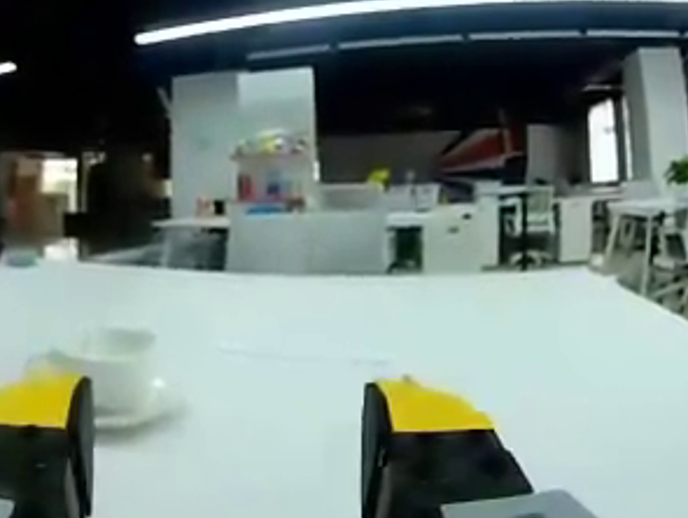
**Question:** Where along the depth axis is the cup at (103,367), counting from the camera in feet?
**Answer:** About 1.2 feet.

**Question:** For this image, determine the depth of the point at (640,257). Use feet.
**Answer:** About 13.2 feet.

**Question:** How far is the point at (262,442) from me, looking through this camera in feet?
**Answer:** About 1.3 feet.

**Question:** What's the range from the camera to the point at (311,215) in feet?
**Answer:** About 4.5 feet.

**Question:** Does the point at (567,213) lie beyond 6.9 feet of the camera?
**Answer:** Yes.

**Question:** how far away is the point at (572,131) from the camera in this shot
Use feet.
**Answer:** About 17.5 feet.

